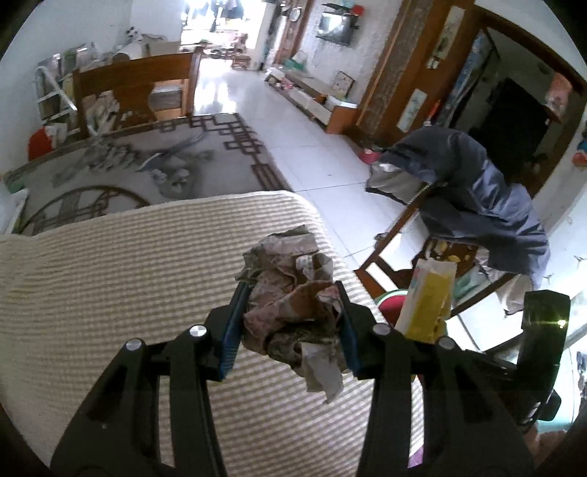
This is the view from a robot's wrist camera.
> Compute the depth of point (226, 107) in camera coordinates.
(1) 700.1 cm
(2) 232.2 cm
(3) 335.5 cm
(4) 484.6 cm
2
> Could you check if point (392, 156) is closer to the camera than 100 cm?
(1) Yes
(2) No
1
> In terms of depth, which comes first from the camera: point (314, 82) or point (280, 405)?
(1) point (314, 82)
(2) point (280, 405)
2
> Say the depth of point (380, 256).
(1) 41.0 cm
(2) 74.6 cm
2
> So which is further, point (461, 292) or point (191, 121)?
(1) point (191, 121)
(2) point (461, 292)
2
